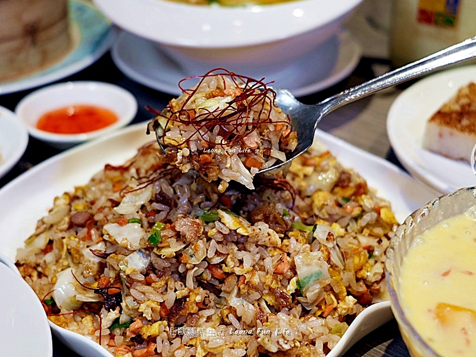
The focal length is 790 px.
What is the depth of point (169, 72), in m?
0.641
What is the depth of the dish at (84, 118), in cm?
55.5
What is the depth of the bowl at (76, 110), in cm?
55.5
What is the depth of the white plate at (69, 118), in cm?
55.5
